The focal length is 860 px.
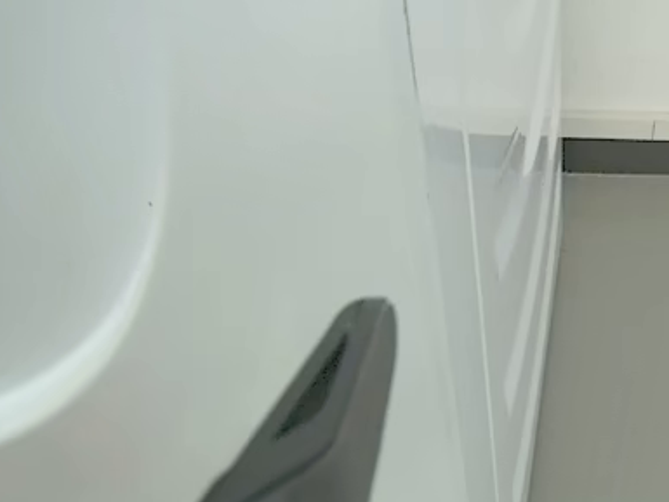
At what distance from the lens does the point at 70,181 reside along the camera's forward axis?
12.29 inches

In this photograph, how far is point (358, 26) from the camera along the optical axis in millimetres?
223

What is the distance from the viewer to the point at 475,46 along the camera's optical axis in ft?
0.99

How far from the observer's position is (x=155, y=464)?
1.226ft

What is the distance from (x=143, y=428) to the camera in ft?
1.18

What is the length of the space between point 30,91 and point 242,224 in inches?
3.05

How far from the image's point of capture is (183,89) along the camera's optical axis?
0.25m

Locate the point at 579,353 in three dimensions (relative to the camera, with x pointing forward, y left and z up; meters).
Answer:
(0.708, -0.206, -0.087)

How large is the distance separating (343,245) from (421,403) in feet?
0.25

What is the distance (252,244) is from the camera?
0.28m

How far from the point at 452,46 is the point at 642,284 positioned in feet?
1.84

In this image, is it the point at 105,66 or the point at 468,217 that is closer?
the point at 105,66

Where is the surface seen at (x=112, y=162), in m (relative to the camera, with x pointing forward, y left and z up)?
(0.299, 0.069, 0.028)

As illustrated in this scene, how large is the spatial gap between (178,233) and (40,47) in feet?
0.22

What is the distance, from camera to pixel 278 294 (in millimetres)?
292

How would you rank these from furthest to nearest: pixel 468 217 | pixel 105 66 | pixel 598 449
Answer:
pixel 598 449 → pixel 468 217 → pixel 105 66

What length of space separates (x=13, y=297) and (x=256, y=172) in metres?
0.14

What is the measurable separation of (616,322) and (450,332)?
0.48 metres

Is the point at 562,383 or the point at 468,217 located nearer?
the point at 468,217

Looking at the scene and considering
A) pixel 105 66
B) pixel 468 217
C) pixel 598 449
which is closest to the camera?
pixel 105 66

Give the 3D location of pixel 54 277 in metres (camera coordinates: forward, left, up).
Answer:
(0.346, 0.099, -0.010)

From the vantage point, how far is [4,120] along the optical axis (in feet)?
1.00

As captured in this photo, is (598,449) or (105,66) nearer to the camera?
(105,66)
